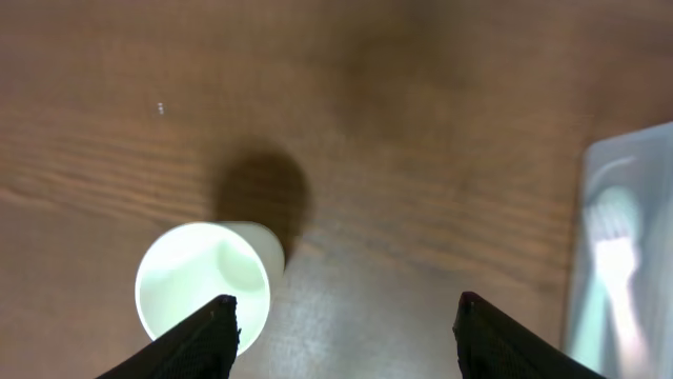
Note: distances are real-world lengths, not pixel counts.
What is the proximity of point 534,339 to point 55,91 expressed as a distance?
0.361 metres

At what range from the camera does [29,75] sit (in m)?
0.278

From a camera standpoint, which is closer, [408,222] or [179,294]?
[179,294]

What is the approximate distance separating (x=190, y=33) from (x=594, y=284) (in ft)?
1.215

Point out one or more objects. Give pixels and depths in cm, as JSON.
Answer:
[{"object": "pale cup", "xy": [200, 286], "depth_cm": 23.1}]

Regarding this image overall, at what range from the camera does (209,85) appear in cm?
27.0

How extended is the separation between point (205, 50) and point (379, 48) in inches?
5.39

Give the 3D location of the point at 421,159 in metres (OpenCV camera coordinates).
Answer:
(0.063, -0.024, 0.264)

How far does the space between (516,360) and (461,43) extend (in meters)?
0.251

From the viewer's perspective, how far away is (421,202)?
0.869 ft

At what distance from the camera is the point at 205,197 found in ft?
0.897

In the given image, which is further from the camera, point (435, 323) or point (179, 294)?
point (435, 323)

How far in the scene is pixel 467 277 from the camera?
265mm

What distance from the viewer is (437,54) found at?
10.27 inches

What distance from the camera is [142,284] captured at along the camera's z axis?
19.2cm

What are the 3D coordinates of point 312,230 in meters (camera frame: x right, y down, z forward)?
(-0.021, 0.031, 0.270)

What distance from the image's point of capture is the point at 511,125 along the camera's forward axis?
259mm

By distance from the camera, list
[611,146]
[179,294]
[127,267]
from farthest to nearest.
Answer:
[127,267] > [611,146] > [179,294]
